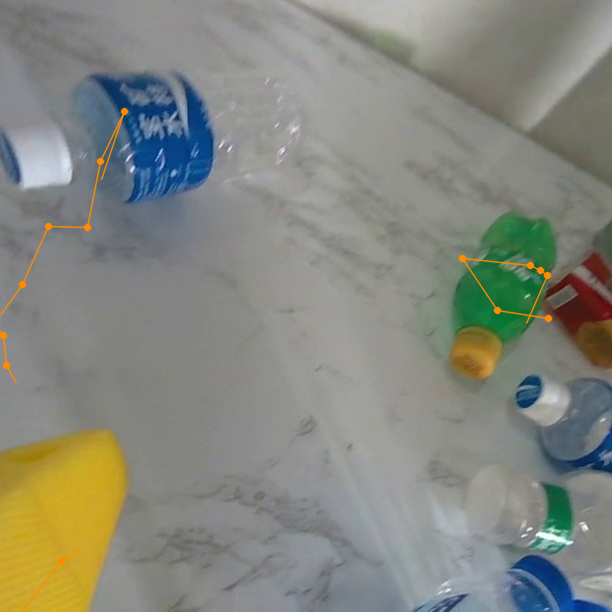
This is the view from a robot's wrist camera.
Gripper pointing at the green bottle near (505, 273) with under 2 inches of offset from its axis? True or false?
False.

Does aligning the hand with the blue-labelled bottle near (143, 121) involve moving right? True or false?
False.

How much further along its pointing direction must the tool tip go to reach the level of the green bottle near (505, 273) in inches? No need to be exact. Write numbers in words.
Ten inches.

